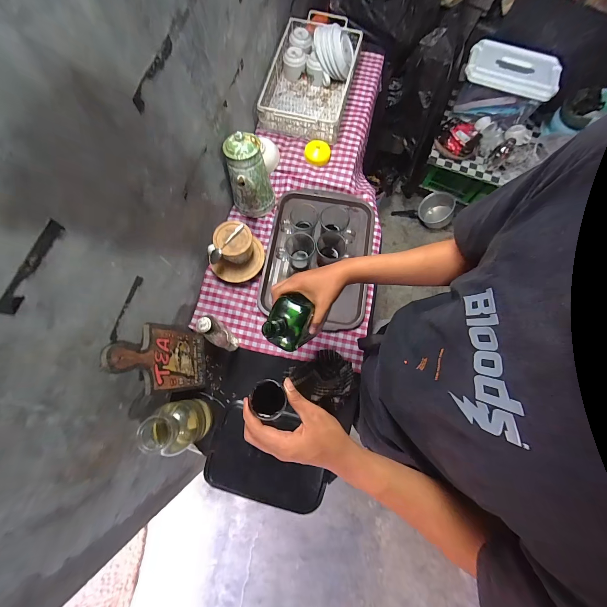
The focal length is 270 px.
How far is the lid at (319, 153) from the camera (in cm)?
84.9
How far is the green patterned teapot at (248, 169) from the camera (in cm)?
74.4
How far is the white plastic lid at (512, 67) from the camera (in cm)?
122.5
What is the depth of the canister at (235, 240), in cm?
72.9
